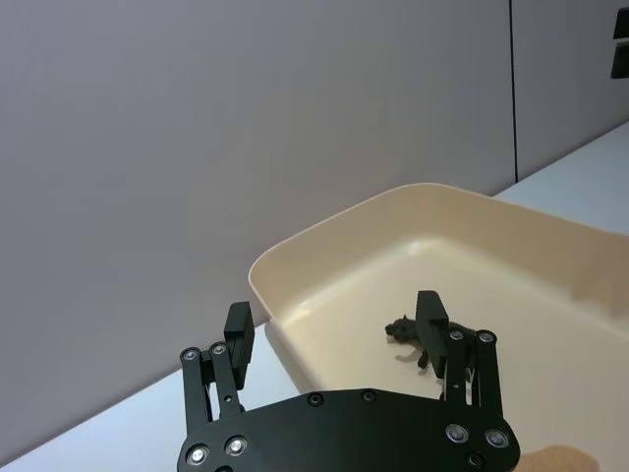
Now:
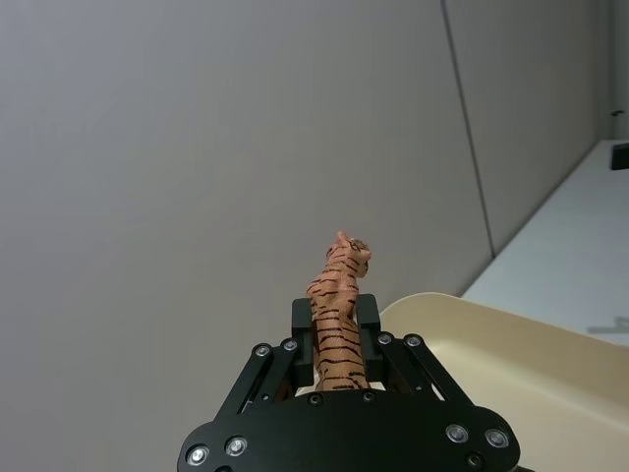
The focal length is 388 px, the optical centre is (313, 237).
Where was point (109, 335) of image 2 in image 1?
[107, 111]
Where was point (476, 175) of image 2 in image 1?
[511, 87]
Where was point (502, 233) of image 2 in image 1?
[530, 164]
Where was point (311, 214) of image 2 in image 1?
[314, 63]
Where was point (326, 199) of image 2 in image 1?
[333, 52]
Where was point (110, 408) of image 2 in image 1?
[101, 178]
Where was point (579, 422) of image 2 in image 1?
[545, 313]
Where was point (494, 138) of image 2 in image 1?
[542, 52]
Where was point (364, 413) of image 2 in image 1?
on the gripper
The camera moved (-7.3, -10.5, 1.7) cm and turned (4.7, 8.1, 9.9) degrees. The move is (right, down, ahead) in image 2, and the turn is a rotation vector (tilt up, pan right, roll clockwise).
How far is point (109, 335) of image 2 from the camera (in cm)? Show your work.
Match in image 1: (107, 111)
Lens distortion: small
With the camera's turn undone = (107, 111) rotated by (-4.7, -8.1, -9.9) degrees = (18, 180)
Disparity in y = 180 - 335 = -155 px
Pixels from centre = 180 - 237 = -57 px
Depth = (focal length * move down - pixels from centre * move ahead) / disparity = (388 * (-10.5) - (-57) * 1.7) / (-155) = (-4074 - (-96.9)) / (-155) = -3977.1 / (-155) = 25.7 cm
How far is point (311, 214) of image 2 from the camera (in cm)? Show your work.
Match in image 1: (314, 63)
Lens distortion: small
With the camera's turn undone = (314, 63) rotated by (-4.7, -8.1, -9.9) degrees = (233, 105)
Disparity in y = 105 - 214 = -109 px
Pixels from centre = 105 - 237 = -132 px
Depth = (focal length * move down - pixels from centre * move ahead) / disparity = (388 * (-10.5) - (-132) * 1.7) / (-109) = (-4074 - (-224.4)) / (-109) = -3849.6 / (-109) = 35.3 cm
